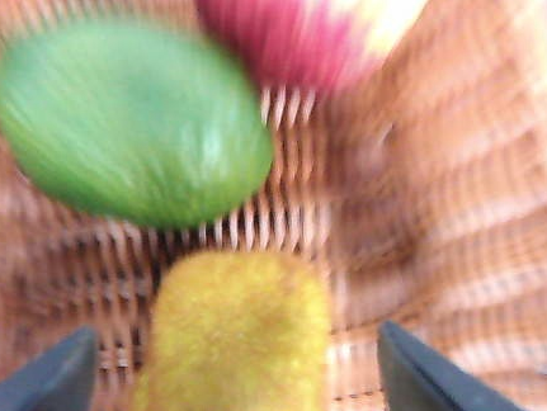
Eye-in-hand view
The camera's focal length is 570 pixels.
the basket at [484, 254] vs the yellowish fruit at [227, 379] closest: the yellowish fruit
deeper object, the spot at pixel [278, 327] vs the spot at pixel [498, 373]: the spot at pixel [498, 373]
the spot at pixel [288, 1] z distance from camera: 15.1 centimeters
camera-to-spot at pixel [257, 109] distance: 16.1 centimeters
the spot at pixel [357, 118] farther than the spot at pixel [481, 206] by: 3.5 centimeters
